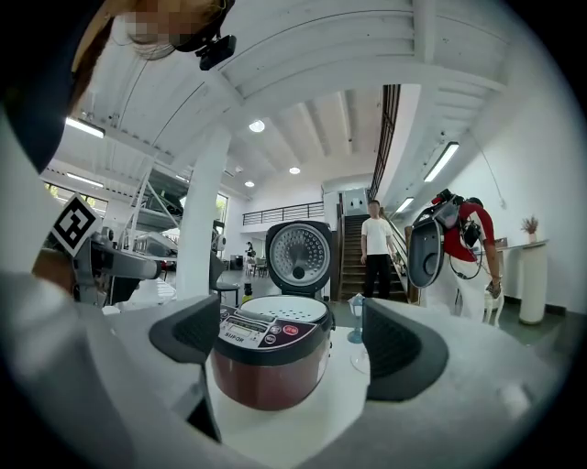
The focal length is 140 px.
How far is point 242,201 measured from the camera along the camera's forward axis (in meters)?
7.827

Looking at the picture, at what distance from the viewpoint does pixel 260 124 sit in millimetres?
3843

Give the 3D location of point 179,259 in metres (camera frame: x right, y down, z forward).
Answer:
(-1.052, 0.276, 1.112)

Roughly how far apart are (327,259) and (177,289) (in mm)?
1429

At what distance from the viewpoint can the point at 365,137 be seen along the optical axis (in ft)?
14.902

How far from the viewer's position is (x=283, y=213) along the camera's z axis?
7.030 metres

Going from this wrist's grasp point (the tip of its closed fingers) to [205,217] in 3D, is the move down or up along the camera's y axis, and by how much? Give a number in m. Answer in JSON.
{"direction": "up", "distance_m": 0.189}

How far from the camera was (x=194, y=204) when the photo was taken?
119.7 centimetres

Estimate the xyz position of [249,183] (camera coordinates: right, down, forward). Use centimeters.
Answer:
(-223.4, -263.9, 733.9)

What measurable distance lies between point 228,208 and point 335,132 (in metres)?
6.213

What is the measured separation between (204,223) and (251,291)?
3.265 feet

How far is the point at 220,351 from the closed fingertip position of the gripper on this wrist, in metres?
0.171

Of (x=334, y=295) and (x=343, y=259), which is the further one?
(x=343, y=259)

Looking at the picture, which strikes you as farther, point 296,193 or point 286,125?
point 296,193

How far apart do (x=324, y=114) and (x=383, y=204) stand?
362.9cm

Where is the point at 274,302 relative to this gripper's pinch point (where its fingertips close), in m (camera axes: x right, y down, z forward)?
(-0.043, 0.194, 0.337)

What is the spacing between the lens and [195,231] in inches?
46.67

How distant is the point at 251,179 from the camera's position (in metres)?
7.052

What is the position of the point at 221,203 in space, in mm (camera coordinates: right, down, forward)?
(-3618, -1455, 6925)

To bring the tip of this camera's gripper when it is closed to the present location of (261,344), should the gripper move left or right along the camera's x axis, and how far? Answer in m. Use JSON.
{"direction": "left", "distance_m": 0.031}

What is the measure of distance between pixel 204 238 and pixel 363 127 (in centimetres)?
608.6

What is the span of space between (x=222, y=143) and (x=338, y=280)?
2.820 meters

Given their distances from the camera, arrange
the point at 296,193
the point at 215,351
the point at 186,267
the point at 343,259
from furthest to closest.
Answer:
1. the point at 296,193
2. the point at 343,259
3. the point at 186,267
4. the point at 215,351

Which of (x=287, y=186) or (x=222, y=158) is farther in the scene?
(x=287, y=186)

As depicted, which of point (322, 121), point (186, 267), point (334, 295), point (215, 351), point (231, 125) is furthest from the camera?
point (322, 121)

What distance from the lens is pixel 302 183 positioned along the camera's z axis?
22.140ft

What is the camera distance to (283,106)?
1.214 m
